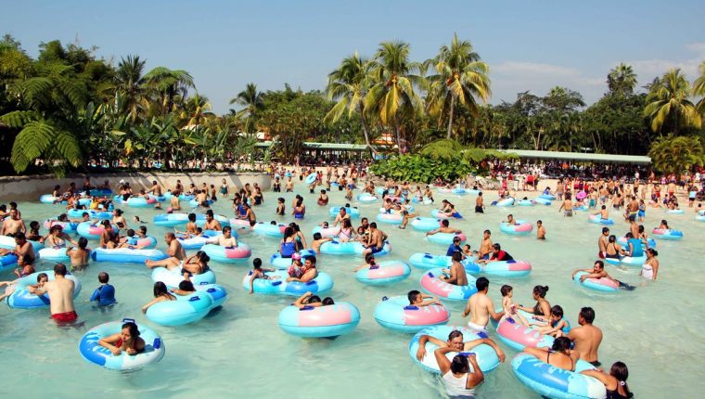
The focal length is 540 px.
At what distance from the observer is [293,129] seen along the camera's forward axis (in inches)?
1746

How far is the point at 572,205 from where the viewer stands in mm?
23781

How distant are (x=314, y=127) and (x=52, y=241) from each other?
36.5 meters

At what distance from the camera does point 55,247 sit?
11.5m

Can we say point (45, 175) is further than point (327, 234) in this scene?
Yes

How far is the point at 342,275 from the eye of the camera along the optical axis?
12062 millimetres

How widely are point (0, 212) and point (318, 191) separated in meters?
16.3

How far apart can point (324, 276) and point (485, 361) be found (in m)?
4.09

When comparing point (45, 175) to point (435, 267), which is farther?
point (45, 175)

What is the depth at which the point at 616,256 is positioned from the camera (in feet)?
44.9

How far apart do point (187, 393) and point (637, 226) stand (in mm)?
13535

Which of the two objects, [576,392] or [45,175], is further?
[45,175]

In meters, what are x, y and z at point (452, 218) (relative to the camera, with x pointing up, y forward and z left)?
(-0.70, 19.97, -3.68)

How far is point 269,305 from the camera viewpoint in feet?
32.4

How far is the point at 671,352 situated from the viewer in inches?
345

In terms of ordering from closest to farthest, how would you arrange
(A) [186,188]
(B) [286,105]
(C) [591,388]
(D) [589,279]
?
(C) [591,388] → (D) [589,279] → (A) [186,188] → (B) [286,105]

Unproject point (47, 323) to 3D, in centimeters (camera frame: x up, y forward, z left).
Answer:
(-195, 850, 479)

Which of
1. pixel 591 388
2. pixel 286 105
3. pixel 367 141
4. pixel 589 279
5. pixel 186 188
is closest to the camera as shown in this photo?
pixel 591 388

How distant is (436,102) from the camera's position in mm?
35750

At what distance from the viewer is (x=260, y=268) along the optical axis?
34.0ft

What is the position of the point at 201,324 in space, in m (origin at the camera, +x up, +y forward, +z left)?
(-2.06, 8.91, 2.48)

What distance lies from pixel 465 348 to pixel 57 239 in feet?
30.0

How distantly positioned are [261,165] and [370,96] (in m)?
7.83
